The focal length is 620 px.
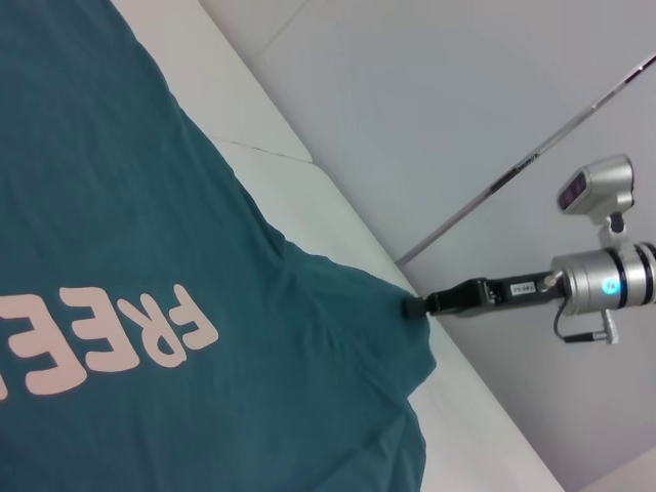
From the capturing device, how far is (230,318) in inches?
17.39

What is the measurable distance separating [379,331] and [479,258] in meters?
0.255

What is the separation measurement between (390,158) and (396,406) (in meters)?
0.414

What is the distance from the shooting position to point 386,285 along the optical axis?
0.692m

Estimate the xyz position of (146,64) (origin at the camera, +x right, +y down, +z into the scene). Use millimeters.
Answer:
(-170, -181, 612)

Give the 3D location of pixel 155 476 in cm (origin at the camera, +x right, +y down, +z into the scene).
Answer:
(-8.0, 10.9, 30.2)

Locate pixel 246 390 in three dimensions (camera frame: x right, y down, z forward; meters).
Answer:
(-0.048, 0.090, 0.401)

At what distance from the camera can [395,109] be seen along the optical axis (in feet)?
2.763

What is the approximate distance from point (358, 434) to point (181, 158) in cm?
27.4

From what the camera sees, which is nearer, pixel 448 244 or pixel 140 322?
pixel 140 322

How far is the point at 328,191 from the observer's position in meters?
0.838

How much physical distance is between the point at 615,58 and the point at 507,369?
394 mm

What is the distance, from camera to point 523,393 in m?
0.796

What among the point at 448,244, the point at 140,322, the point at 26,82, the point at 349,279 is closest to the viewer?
the point at 140,322

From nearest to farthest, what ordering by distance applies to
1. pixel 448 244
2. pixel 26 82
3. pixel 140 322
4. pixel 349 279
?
1. pixel 140 322
2. pixel 26 82
3. pixel 349 279
4. pixel 448 244

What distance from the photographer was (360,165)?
0.870 meters

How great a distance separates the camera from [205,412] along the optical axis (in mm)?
358

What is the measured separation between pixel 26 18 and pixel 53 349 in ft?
1.058

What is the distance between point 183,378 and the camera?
364 millimetres

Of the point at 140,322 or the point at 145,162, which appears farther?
the point at 145,162

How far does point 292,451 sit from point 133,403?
117 mm

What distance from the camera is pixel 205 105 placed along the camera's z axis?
27.37 inches
